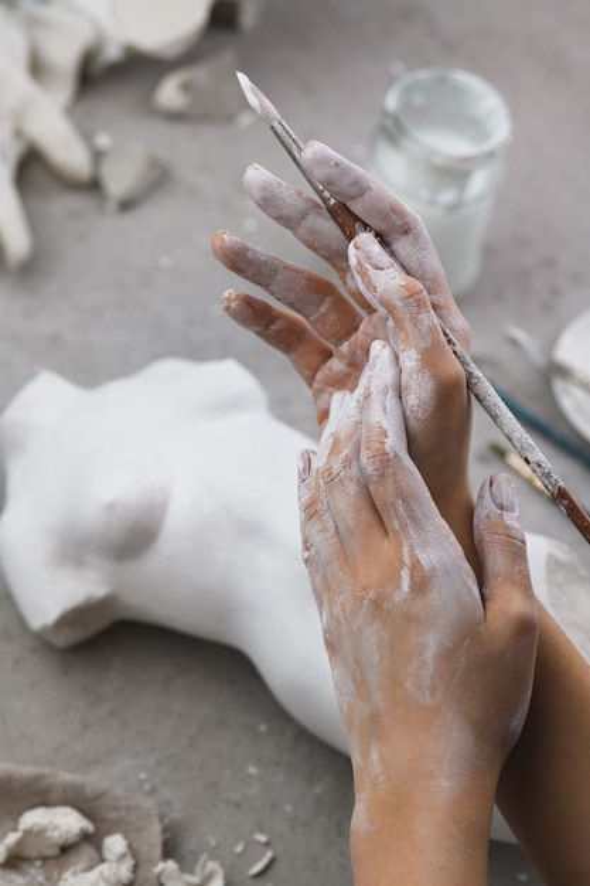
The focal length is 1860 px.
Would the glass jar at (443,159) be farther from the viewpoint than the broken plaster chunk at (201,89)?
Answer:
No
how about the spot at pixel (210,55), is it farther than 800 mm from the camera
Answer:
Yes
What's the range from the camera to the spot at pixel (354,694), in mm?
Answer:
589 mm
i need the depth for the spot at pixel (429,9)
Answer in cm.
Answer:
104.8 cm
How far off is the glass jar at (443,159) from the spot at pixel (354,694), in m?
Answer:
0.323 m
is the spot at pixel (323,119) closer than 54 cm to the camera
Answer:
No
